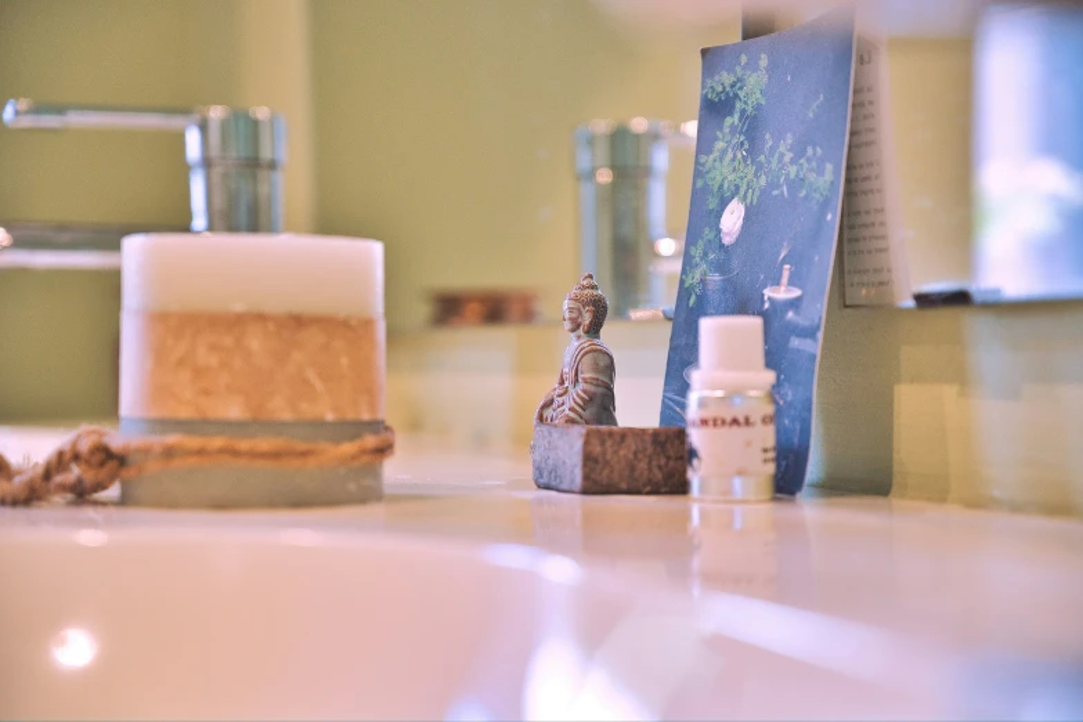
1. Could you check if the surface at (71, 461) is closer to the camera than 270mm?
no
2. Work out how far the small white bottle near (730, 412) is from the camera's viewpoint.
approximately 619mm
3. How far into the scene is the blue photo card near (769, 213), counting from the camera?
approximately 681mm
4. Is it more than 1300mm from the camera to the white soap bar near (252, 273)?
no
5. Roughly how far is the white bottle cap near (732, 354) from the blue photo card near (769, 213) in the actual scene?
approximately 77mm
